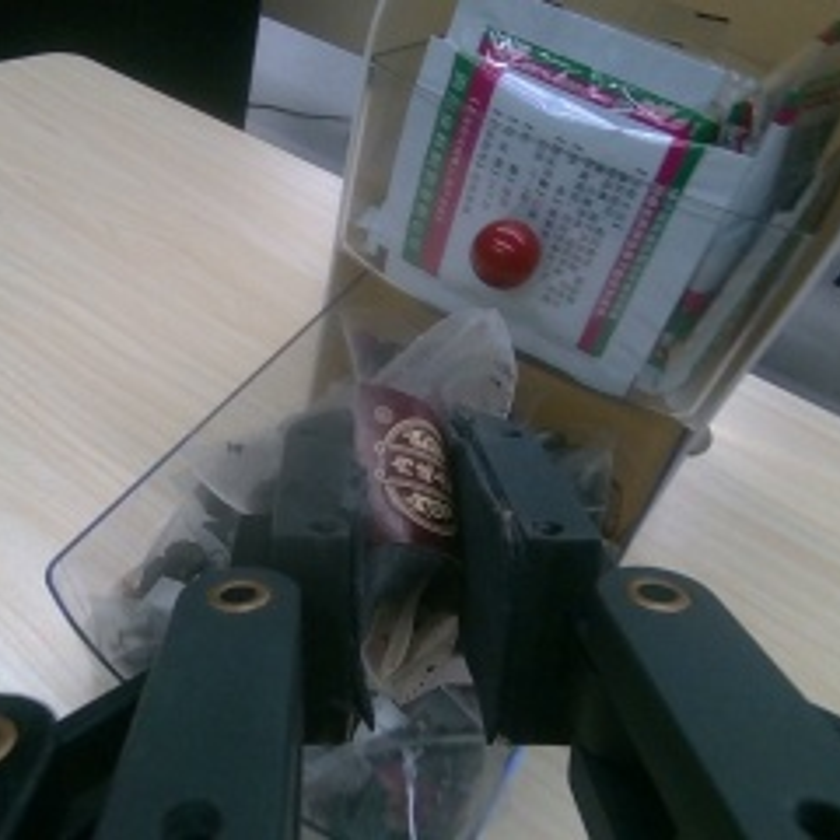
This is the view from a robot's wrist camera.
Q: How wide is the red knob from the gripper's point of view?
A: 1.7 cm
Q: Which object, the red knob or the dark red sachet, has more distance to the camera?
1. the red knob
2. the dark red sachet
A: 1
